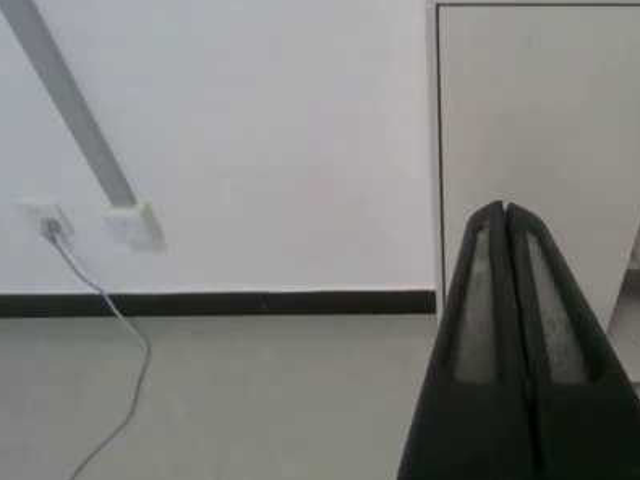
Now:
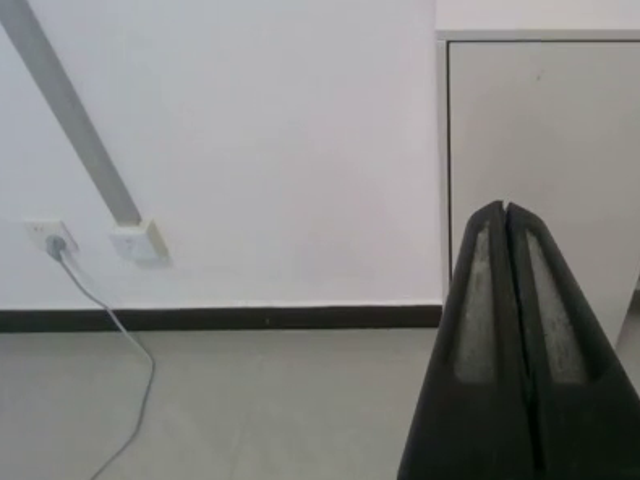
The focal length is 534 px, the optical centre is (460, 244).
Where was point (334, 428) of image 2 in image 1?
[329, 412]
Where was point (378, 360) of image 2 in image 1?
[373, 345]
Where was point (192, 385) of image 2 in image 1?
[186, 369]
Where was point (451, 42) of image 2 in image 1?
[441, 6]
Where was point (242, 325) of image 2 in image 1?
[237, 310]
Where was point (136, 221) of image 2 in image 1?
[131, 203]
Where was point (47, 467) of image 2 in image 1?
[41, 450]
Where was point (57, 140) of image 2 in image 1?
[50, 120]
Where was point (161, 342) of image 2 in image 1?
[156, 328]
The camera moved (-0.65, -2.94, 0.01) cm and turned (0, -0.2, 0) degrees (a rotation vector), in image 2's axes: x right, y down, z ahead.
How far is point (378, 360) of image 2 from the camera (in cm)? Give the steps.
In image 1: (373, 345)
Lens distortion: small
With the camera's turn undone = (373, 345) rotated by (0, 0.2, 0) degrees = (375, 345)
Disparity in y = 345 − 360 = -15 px
Pixels from centre = 345 − 244 = 101 px
Depth = (focal length × move down − pixels from centre × move ahead) / disparity = (534 × (-2.94) − 101 × 0.01) / (-15) = (-1569.96 − 1.01) / (-15) = -1570.97 / (-15) = 104.7 cm
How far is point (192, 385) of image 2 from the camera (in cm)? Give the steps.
In image 1: (186, 369)
Lens distortion: small
With the camera's turn undone = (186, 369) rotated by (0, 0.2, 0) degrees = (188, 369)
Disparity in y = 369 − 385 = -16 px
Pixels from centre = 369 − 244 = 125 px
Depth = (focal length × move down − pixels from centre × move ahead) / disparity = (534 × (-2.94) − 125 × 0.01) / (-16) = (-1569.96 − 1.25) / (-16) = -1571.21 / (-16) = 98.2 cm
